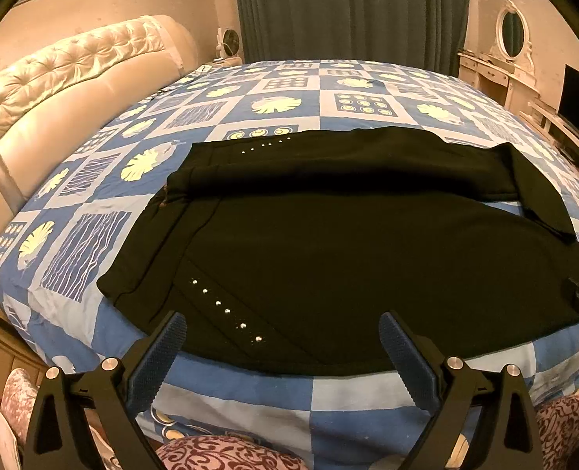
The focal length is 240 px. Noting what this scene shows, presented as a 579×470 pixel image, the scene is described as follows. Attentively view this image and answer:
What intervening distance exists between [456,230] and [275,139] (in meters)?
0.283

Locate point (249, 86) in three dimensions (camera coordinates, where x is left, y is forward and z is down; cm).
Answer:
(12.7, 67.8, -49.5)

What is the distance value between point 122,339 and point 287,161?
25.7 cm

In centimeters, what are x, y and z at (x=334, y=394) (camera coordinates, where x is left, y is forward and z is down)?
(-3.2, 13.6, 10.8)

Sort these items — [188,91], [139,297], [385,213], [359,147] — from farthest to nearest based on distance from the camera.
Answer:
[188,91] → [359,147] → [385,213] → [139,297]

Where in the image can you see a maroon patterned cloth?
(234, 466)

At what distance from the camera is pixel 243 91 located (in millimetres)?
639

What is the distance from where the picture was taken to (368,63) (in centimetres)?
96.3

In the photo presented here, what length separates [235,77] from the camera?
2.722ft

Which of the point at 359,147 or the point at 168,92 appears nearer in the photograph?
the point at 359,147

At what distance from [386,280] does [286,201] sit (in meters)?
0.134

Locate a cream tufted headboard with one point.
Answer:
[66,84]

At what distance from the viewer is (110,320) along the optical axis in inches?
6.85

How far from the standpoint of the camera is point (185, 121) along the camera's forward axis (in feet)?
1.646

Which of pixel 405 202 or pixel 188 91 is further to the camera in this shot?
pixel 188 91

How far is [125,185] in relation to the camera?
0.331 m

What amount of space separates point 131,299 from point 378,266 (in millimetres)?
232

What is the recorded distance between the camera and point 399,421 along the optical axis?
11.5cm

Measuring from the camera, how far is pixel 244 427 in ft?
0.398
